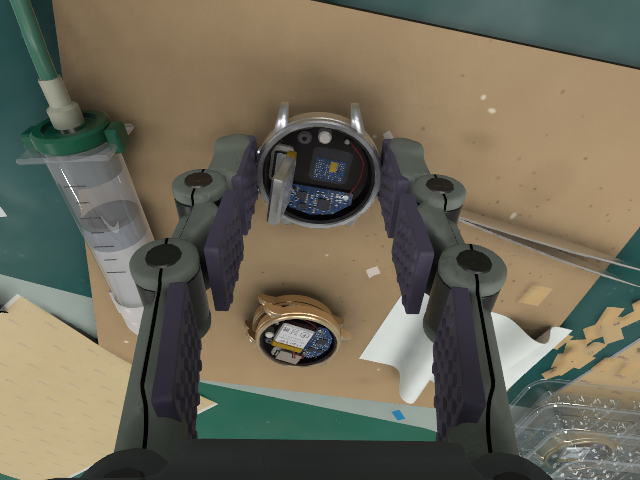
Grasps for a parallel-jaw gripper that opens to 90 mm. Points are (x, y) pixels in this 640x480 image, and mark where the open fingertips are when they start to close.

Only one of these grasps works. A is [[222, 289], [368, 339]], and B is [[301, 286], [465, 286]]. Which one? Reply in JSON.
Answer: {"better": "A", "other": "finger_hits_object"}

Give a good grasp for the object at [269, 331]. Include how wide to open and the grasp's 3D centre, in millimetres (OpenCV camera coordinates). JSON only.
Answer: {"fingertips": [[223, 313], [370, 319]], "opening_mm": 79, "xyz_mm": [-12, 41, 230]}

